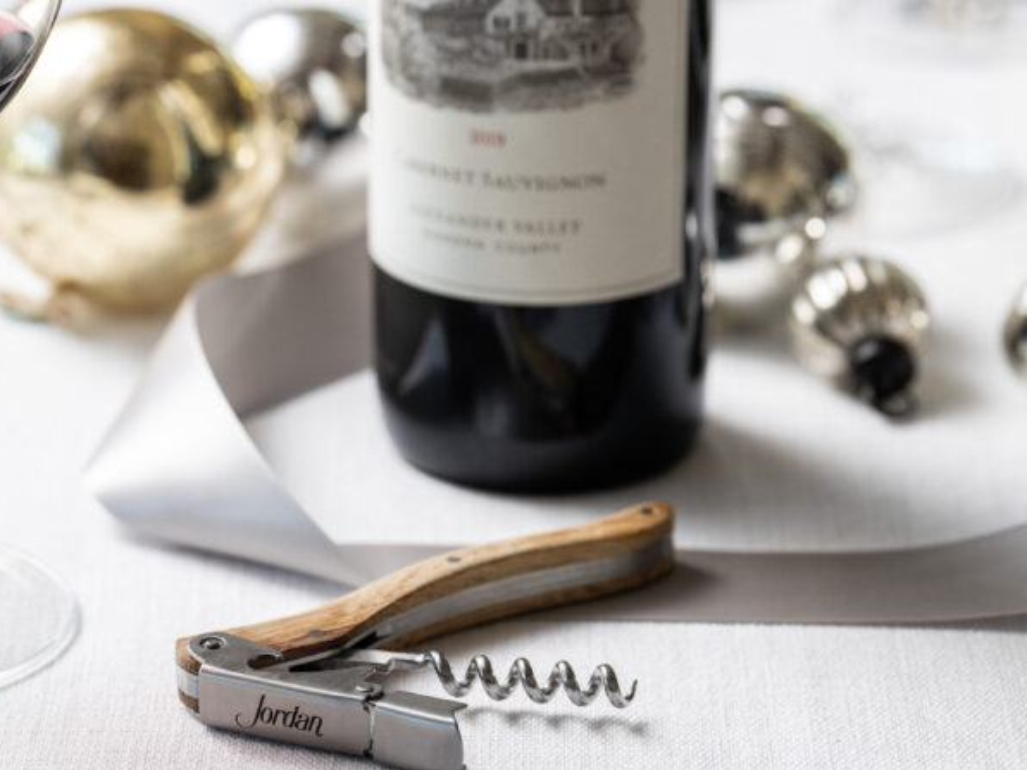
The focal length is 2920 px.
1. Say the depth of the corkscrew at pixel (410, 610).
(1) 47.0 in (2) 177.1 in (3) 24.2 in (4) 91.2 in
(3) 24.2 in
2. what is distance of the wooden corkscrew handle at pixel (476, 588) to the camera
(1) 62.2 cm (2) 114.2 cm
(1) 62.2 cm
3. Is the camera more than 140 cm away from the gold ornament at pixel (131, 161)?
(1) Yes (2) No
(2) No
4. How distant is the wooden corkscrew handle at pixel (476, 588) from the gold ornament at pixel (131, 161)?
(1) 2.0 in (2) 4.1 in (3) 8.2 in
(3) 8.2 in
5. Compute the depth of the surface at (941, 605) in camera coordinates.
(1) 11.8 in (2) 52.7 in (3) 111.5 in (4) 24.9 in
(4) 24.9 in
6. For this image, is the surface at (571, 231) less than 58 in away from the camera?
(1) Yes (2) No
(1) Yes
